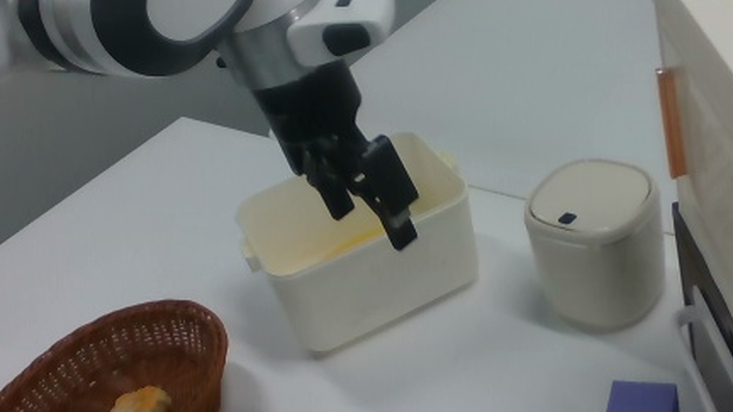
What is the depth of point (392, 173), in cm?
76.6
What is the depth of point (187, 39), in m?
0.64
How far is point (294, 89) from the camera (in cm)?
74.9
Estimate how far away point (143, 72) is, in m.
0.65
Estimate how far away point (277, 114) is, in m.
0.76
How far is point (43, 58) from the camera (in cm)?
70.2
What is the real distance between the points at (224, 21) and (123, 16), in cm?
7.0
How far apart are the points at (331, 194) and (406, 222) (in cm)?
10.0
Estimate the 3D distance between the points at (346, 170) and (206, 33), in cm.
18.3
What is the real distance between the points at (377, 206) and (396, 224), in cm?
2.3
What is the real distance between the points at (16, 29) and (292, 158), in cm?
25.4
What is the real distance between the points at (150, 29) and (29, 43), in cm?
11.8
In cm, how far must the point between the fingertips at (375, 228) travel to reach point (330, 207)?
4.8
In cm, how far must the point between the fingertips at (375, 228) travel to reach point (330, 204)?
4.9
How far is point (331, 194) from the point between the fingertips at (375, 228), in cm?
5.1
